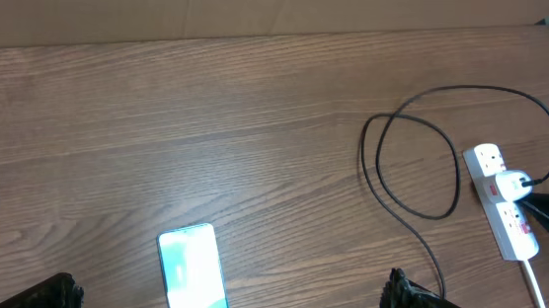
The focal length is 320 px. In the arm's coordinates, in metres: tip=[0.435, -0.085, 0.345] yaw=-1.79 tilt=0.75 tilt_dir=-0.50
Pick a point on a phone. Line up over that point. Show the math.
Phone: at (189, 252)
Spot straight below the gripper: (167, 269)
Offset right in the picture ≈ 0.028 m
Offset up in the picture ≈ 0.023 m
Picture right, in the arm's axes = (cos(yaw), sin(yaw)) = (cos(-1.79), sin(-1.79)) = (-0.217, -0.976)
Picture up, in the arm's axes = (-sin(yaw), cos(yaw)) = (0.976, -0.217)
Move = offset right · picture right + offset up · picture up = 0.028 · (-0.217, -0.976) + 0.023 · (0.976, -0.217) = (0.016, -0.032) m
Target = tip + move = (0.435, -0.085) + (0.016, -0.032) = (0.451, -0.117) m
Length of the move = √(0.016² + (-0.032)²) = 0.036 m
Lined up before the move (within 0.02 m)? 0.036 ≥ 0.02, so no
